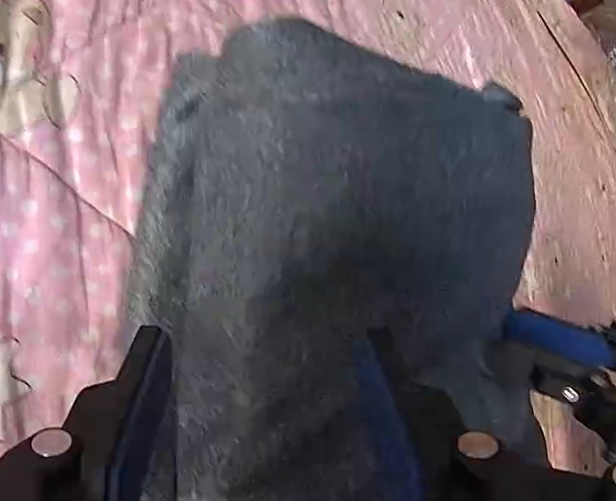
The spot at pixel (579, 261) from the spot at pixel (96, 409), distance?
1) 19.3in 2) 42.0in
1)
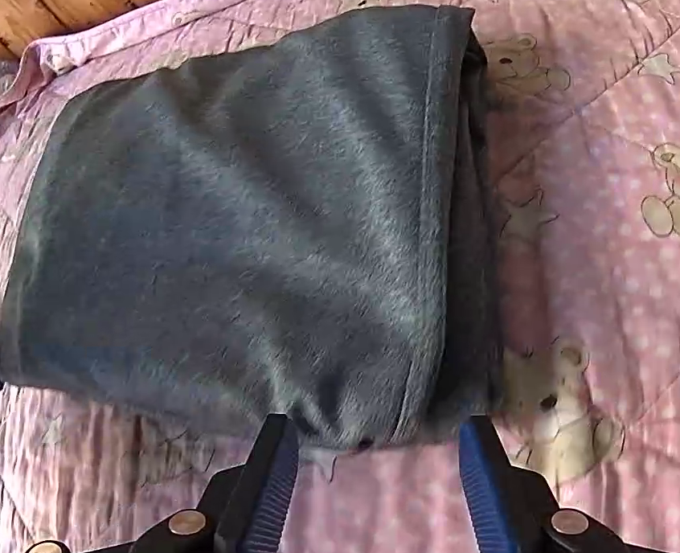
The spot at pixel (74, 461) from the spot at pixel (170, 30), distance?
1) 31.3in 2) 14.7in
2)
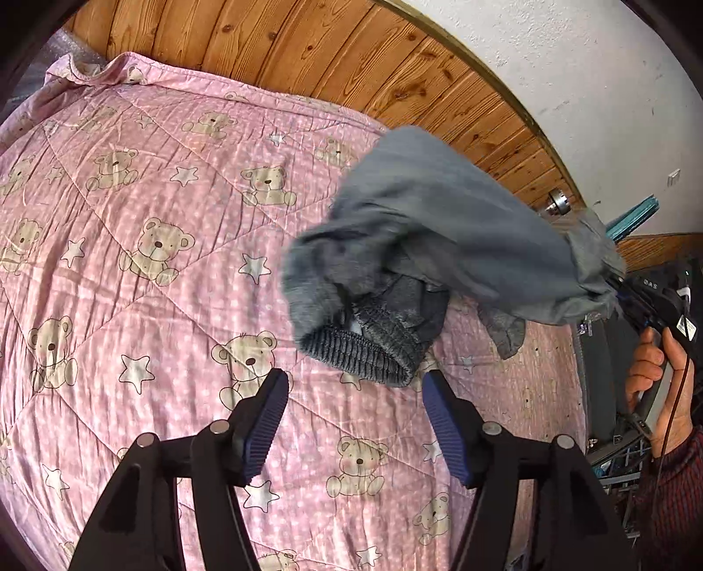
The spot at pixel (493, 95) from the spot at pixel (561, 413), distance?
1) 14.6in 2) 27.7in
2)
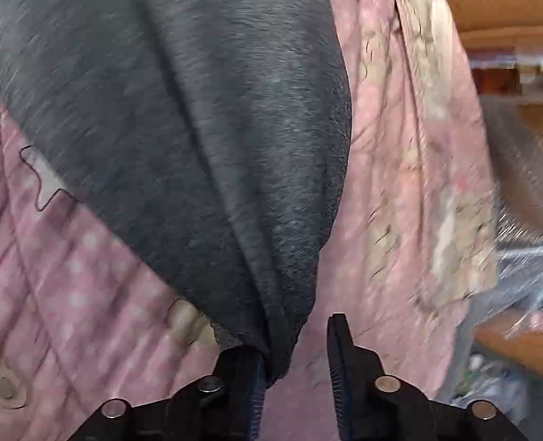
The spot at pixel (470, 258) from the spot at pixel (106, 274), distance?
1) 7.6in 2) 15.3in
2)
